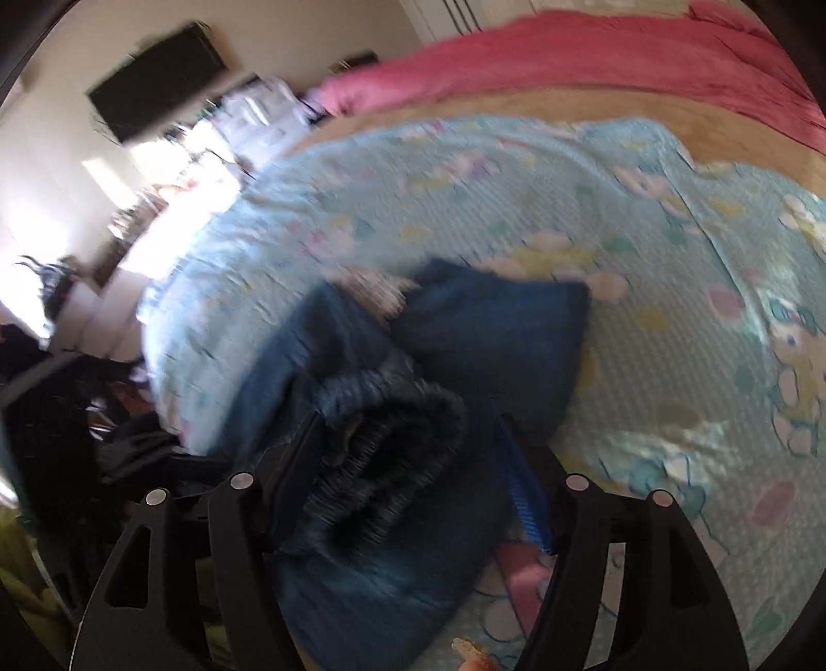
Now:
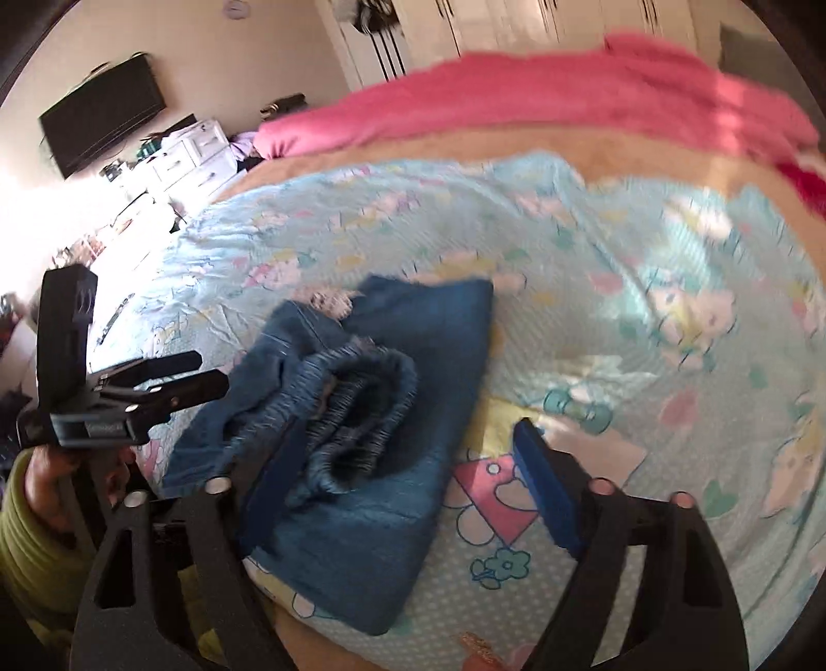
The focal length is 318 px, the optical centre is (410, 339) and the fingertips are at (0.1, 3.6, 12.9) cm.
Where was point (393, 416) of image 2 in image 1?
[421, 476]
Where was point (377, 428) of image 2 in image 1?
[396, 490]
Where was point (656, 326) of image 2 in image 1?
[776, 377]
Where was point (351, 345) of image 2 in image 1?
[379, 375]
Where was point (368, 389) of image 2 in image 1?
[403, 432]
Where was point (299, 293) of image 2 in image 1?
[342, 276]
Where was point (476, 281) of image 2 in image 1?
[567, 280]
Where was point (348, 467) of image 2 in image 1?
[355, 533]
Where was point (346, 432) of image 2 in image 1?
[361, 488]
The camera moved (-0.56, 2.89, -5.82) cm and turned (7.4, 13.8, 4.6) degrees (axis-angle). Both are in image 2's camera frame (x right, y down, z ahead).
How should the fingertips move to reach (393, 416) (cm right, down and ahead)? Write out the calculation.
Match in image 1: (421, 476)
Lens distortion: small
Without the rotation = (421, 476) rotated by (-7.4, -13.8, -4.6) degrees = (355, 533)
Shift in y = 533 − 416 = 117 px
Pixels from centre = 533 − 339 = 194 px
Depth = (focal length × move down − pixels from centre × move ahead) / shift = (318 × 2.89 − 194 × (-5.82)) / 117 = (919.02 − (-1129.08)) / 117 = 2048.1 / 117 = 17.5 cm
Right of the camera = (x − centre x) × depth / focal length = (393 − 410) × 17.5 / 318 = -0.9 cm
Down from the camera = (y − centre y) × depth / focal length = (416 − 339) × 17.5 / 318 = 4.2 cm
From the fingertips = (right, down, depth) − fingertips = (-0.9, 4.2, 17.5) − (0.1, 3.6, 12.9) = (-1.0, 0.6, 4.6) cm
Between the fingers? no
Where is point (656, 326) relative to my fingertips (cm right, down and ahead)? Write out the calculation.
Match in image 1: (776, 377)
Lens distortion: too large to triangulate
Estimated depth ≈ 17.9 cm
Right of the camera ≈ 17.9 cm
Down from the camera ≈ -1.0 cm
From the fingertips = (right, down, depth) − fingertips = (17.9, -1.0, 17.9) − (0.1, 3.6, 12.9) = (17.8, -4.6, 5.0) cm
Between the fingers? no
